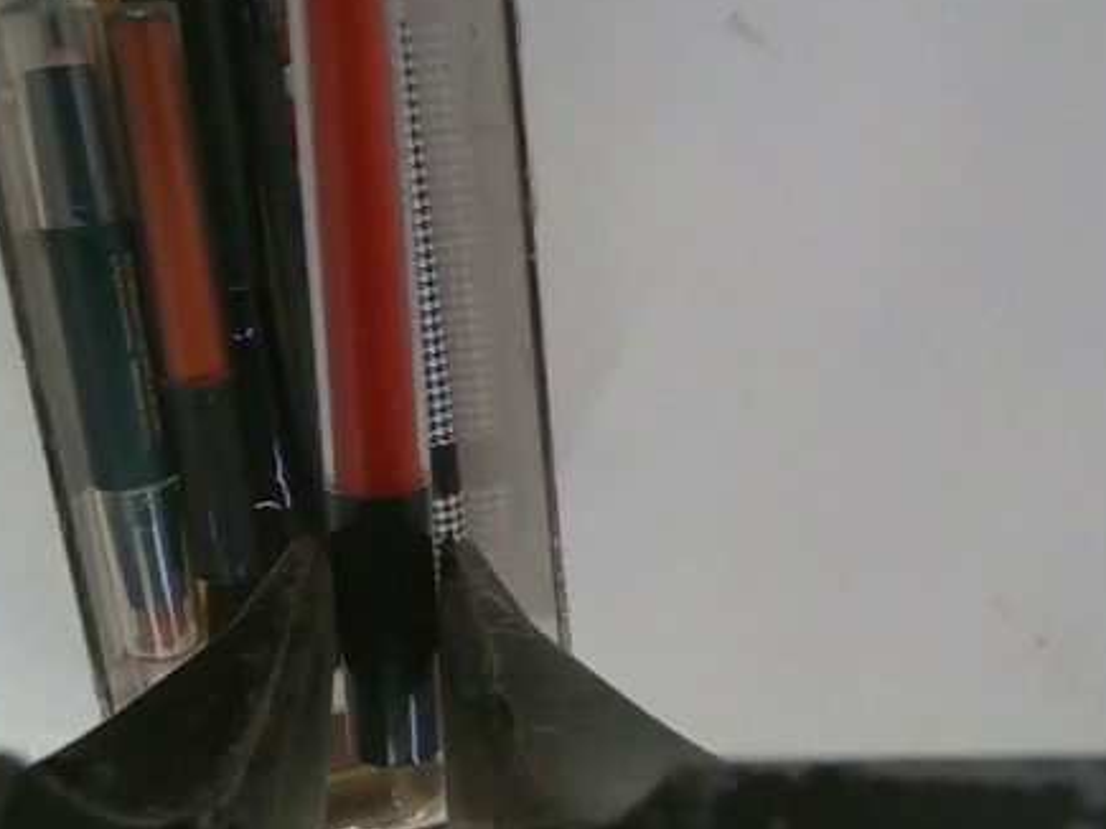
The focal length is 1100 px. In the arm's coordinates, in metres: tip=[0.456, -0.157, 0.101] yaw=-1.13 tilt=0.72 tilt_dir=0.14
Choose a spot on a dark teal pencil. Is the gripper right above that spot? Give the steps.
Dark teal pencil: pixel (77, 275)
Going straight down, the gripper lands at: (385, 563)
Offset right in the picture ~ -0.040 m
Offset up in the picture ~ 0.037 m
Picture right, in the arm's axes = (cos(yaw), sin(yaw)) = (cos(-1.13), sin(-1.13)) = (0.427, -0.904)
Picture up, in the arm's axes = (-sin(yaw), cos(yaw)) = (0.904, 0.427)
Move = offset right * picture right + offset up * picture up = -0.040 * (0.427, -0.904) + 0.037 * (0.904, 0.427) = (0.016, 0.052) m
Target = tip + move = (0.456, -0.157) + (0.016, 0.052) = (0.472, -0.105) m
Distance to move = sqrt(0.016**2 + 0.052**2) = 0.054 m
Lined up (within 0.02 m)? 0.054 >= 0.02, so no
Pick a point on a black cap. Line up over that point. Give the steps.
Black cap: pixel (385, 621)
Going straight down, the gripper lands at: (385, 563)
Offset right in the picture ~ -0.004 m
Offset up in the picture ~ -0.004 m
Picture right, in the arm's axes = (cos(yaw), sin(yaw)) = (cos(-1.13), sin(-1.13)) = (0.427, -0.904)
Picture up, in the arm's axes = (-sin(yaw), cos(yaw)) = (0.904, 0.427)
Move = offset right * picture right + offset up * picture up = -0.004 * (0.427, -0.904) + (-0.004) * (0.904, 0.427) = (-0.005, 0.002) m
Target = tip + move = (0.456, -0.157) + (-0.005, 0.002) = (0.451, -0.155) m
Distance to move = sqrt((-0.005)**2 + 0.002**2) = 0.005 m
Lined up to begin with (within 0.02 m)? 0.005 < 0.02, so yes
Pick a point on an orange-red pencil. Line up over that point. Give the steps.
Orange-red pencil: pixel (166, 202)
Going straight down, the gripper lands at: (385, 563)
Offset right in the picture ~ -0.024 m
Offset up in the picture ~ 0.049 m
Picture right, in the arm's axes = (cos(yaw), sin(yaw)) = (cos(-1.13), sin(-1.13)) = (0.427, -0.904)
Picture up, in the arm's axes = (-sin(yaw), cos(yaw)) = (0.904, 0.427)
Move = offset right * picture right + offset up * picture up = -0.024 * (0.427, -0.904) + 0.049 * (0.904, 0.427) = (0.034, 0.043) m
Target = tip + move = (0.456, -0.157) + (0.034, 0.043) = (0.490, -0.114) m
Distance to move = sqrt(0.034**2 + 0.043**2) = 0.055 m
Lined up to begin with (within 0.02 m)? 0.055 >= 0.02, so no
